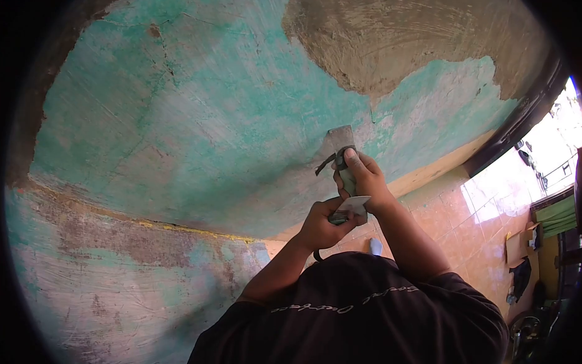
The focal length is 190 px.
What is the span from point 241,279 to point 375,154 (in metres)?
0.54

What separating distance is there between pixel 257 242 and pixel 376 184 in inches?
24.40

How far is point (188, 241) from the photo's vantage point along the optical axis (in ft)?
1.34

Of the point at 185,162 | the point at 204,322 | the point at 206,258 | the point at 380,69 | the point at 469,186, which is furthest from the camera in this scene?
the point at 469,186

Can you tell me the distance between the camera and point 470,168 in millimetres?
1069

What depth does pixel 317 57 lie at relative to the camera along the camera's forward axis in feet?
0.51

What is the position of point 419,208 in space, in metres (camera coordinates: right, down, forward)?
(0.932, 0.180, 1.153)

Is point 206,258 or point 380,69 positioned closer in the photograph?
point 380,69

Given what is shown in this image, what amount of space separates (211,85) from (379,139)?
12.86 inches

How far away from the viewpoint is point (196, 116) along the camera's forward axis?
17.6 cm

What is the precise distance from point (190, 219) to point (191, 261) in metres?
0.10

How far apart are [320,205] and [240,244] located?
1.406 feet

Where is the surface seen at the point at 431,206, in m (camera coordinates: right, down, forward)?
(1.043, 0.173, 1.127)

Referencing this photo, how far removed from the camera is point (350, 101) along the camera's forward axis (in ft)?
0.75

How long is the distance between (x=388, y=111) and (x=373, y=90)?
78mm

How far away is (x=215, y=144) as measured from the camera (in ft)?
0.74

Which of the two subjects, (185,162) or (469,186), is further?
(469,186)

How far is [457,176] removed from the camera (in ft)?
3.69

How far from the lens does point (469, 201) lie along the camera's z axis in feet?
3.33

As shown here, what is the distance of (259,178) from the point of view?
34.4 centimetres

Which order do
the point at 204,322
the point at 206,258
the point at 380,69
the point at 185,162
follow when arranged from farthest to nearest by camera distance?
the point at 206,258 → the point at 204,322 → the point at 185,162 → the point at 380,69

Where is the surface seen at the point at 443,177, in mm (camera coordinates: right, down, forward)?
(1203, -50, 1162)

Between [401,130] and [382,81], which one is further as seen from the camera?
[401,130]
